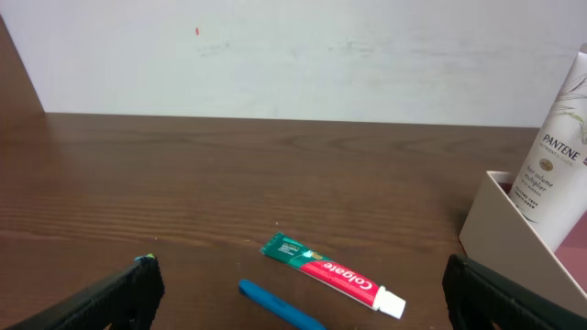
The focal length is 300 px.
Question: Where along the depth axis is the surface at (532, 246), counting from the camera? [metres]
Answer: 0.216 metres

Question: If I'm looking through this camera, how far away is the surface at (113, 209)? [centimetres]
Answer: 37.0 centimetres

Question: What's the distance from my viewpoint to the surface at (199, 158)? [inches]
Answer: 19.0 inches

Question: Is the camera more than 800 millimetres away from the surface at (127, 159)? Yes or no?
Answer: No

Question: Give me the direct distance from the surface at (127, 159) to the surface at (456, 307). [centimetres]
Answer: 50.3 centimetres

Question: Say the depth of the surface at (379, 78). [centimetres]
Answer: 56.7 centimetres

